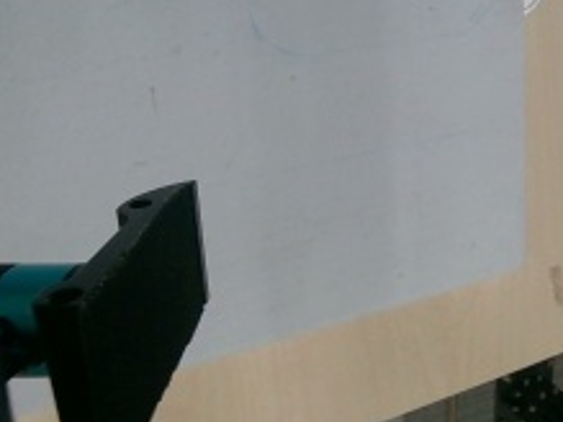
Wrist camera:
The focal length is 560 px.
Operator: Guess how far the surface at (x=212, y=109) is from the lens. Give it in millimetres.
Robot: The estimated depth of the surface at (x=212, y=109) from the camera is 350 mm.
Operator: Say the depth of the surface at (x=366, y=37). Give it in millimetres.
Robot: The range from the camera to the surface at (x=366, y=37) is 363 mm.
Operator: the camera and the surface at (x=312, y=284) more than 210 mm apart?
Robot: Yes.
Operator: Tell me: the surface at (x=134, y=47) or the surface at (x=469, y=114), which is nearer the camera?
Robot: Looking at the surface at (x=134, y=47) and the surface at (x=469, y=114), the camera sits closer to the surface at (x=134, y=47).
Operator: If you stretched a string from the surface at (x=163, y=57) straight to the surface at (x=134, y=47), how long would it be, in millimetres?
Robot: Between the surface at (x=163, y=57) and the surface at (x=134, y=47), the distance is 16 mm.
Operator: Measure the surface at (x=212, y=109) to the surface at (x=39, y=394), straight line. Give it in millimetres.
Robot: The estimated distance from the surface at (x=39, y=394) to the surface at (x=212, y=109) is 207 mm.
